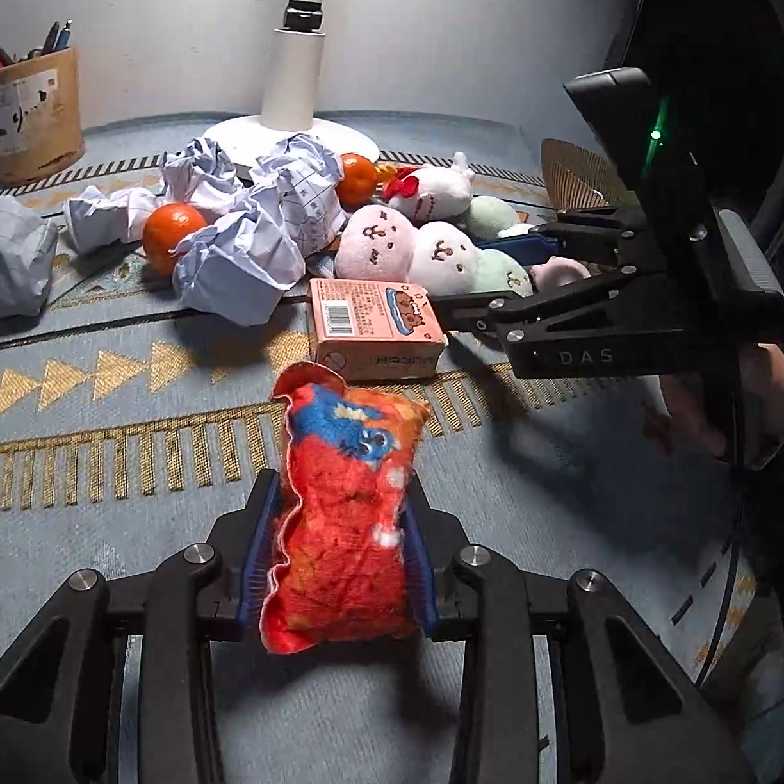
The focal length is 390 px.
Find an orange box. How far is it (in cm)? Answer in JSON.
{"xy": [372, 331], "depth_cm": 16.3}
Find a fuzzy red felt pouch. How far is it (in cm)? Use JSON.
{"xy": [337, 583], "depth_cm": 8.5}
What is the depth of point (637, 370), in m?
0.109
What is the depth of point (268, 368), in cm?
16.8
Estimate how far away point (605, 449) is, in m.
0.173
